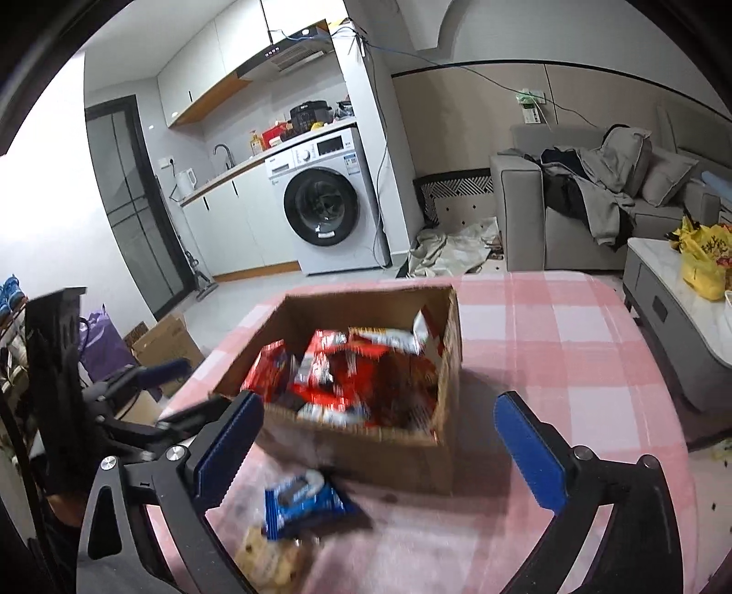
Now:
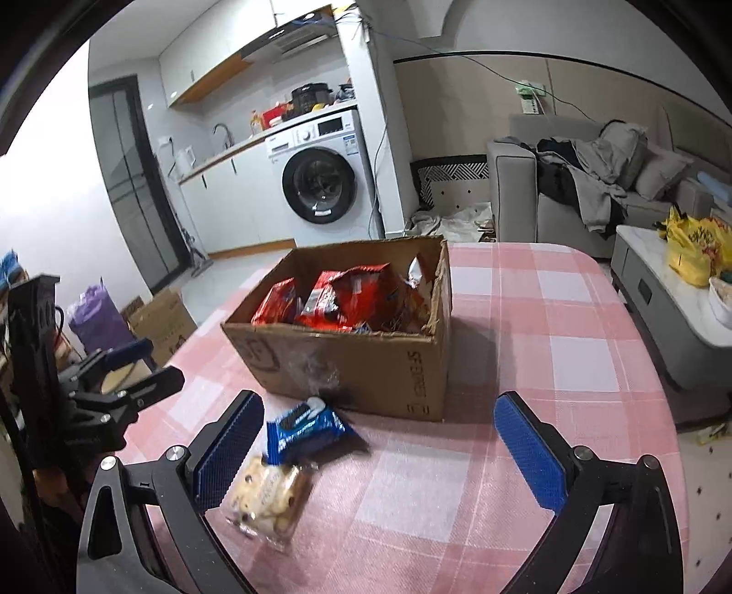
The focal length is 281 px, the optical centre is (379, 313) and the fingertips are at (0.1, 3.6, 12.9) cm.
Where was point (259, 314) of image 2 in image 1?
[247, 384]
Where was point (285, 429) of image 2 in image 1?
[283, 505]
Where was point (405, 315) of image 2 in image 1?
[408, 392]
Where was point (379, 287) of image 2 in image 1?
[377, 366]
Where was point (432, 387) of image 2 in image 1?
[438, 475]
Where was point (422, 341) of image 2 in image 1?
[426, 445]
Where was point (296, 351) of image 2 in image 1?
[288, 433]
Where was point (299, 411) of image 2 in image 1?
[297, 484]
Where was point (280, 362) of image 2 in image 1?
[273, 436]
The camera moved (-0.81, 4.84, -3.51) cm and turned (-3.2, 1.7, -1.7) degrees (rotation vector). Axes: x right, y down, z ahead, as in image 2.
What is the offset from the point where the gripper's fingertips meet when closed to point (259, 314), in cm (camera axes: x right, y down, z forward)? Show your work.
In image 1: (247, 384)
Lens distortion: too large to triangulate
Depth ≈ 27.6 cm
Right of the camera ≈ -12.6 cm
Down from the camera ≈ 0.1 cm
Offset = (right, down, depth) - fingertips = (-12.6, 0.1, 27.6) - (0.1, 3.6, 12.9) = (-12.7, -3.5, 14.7) cm
Between the fingers? no
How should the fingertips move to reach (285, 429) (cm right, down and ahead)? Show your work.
In image 1: (283, 505)
Lens distortion: too large to triangulate
Depth ≈ 23.7 cm
Right of the camera ≈ -8.8 cm
Down from the camera ≈ 10.9 cm
Offset = (right, down, depth) - fingertips = (-8.8, 10.9, 23.7) - (0.1, 3.6, 12.9) = (-8.9, 7.3, 10.8) cm
Between the fingers? no
